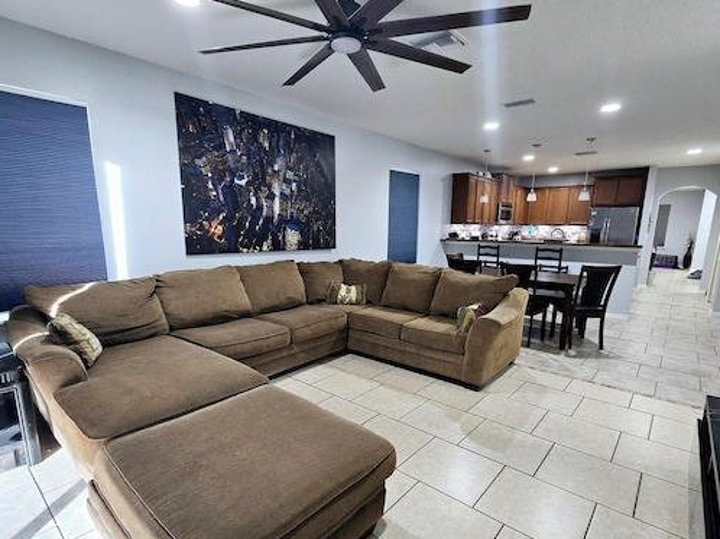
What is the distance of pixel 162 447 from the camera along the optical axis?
4.55ft

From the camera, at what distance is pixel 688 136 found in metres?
5.21

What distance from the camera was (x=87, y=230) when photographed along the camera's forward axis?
9.34 ft

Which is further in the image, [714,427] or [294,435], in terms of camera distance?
[714,427]

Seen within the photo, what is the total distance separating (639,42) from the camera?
2.68 meters

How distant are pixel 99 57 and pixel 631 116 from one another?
5207 mm

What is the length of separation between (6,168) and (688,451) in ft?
15.5

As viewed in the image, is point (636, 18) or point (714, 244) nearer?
point (636, 18)

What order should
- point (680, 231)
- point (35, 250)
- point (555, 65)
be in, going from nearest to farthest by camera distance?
point (35, 250) < point (555, 65) < point (680, 231)

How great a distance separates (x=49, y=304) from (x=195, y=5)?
208 cm

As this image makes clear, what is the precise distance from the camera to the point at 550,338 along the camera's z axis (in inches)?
176

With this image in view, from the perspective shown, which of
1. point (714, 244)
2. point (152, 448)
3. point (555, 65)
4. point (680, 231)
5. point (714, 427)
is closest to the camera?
point (152, 448)

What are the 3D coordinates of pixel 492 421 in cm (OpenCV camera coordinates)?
(93, 108, 255)

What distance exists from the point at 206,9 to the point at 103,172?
147cm

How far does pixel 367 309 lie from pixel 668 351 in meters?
3.37

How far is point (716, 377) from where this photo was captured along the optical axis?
339cm

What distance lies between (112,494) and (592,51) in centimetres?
382

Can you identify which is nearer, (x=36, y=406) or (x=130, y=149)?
(x=36, y=406)

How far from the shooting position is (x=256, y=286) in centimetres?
359

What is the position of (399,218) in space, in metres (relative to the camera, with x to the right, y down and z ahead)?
(0.63, -0.78, 6.12)

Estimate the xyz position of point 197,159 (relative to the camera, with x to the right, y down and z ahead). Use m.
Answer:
(-1.50, -0.99, 3.47)

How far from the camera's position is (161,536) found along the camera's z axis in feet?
3.35

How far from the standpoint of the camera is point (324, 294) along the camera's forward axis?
13.6ft
